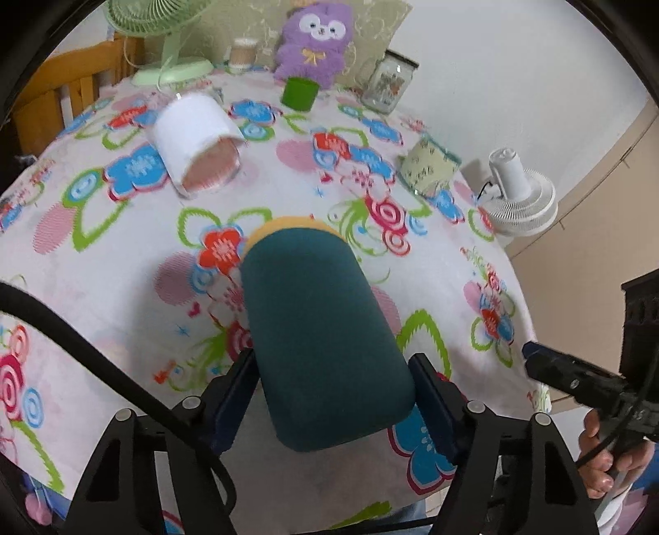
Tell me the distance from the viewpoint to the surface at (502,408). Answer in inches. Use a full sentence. In camera coordinates, the surface at (502,408) has a depth of 7.5 in.
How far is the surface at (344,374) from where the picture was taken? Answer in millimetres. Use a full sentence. Looking through the camera, the surface at (344,374) is about 88 mm away.
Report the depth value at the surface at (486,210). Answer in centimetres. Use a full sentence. The surface at (486,210) has a depth from the camera of 66.8 cm.
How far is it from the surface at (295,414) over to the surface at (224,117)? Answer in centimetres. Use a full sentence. The estimated distance from the surface at (224,117) to the surface at (295,414) is 20.5 cm.
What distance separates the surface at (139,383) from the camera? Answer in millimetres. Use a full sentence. The distance from the camera to the surface at (139,383) is 108 mm.
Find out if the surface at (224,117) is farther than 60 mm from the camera Yes
